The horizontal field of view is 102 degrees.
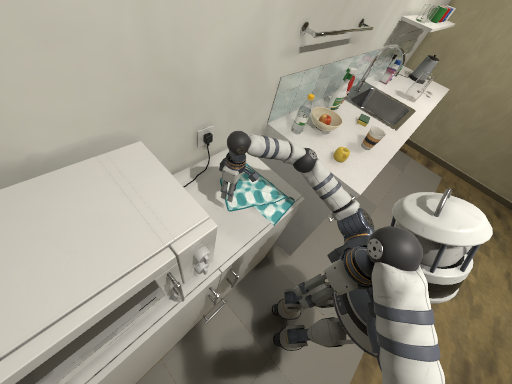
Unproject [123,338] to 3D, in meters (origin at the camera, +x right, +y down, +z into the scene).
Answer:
(-0.347, 0.383, 0.547)

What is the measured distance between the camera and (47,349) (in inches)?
12.60

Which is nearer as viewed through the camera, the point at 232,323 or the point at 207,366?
the point at 207,366

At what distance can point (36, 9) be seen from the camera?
35.5cm

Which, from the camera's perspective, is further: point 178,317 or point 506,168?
point 506,168

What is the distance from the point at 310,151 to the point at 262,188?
305 mm

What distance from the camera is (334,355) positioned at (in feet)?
4.471

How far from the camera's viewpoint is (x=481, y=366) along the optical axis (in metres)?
1.514

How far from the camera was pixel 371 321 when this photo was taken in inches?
22.00

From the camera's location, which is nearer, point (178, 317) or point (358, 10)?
point (178, 317)

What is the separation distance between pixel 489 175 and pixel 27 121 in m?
4.248

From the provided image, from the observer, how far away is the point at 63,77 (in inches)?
17.21

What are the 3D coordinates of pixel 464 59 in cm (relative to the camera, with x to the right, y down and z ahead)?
(242.1, -153.8, 242.5)

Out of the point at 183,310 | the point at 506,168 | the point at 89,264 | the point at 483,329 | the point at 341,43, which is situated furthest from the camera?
the point at 506,168

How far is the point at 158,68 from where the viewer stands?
562mm

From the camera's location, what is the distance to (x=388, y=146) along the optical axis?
130.8 centimetres

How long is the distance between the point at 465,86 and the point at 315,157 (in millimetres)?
3158

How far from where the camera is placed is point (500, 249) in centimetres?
227.8

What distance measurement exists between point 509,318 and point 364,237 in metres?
2.360

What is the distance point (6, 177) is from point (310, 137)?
3.821ft

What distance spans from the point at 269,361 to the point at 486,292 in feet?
6.958

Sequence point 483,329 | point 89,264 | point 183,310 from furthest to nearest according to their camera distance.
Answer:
point 483,329
point 183,310
point 89,264

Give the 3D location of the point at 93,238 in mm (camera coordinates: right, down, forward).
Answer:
(-330, 94, 424)
